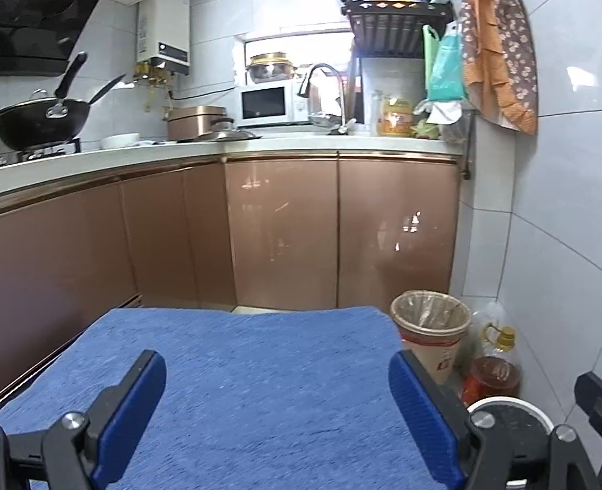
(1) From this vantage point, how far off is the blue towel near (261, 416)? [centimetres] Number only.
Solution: 34.4
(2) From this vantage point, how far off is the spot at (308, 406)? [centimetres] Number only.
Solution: 36.2
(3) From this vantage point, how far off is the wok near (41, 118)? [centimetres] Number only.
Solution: 57.5
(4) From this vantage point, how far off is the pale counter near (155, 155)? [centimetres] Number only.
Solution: 78.9
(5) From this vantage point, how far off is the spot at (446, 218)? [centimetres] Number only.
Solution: 109.5
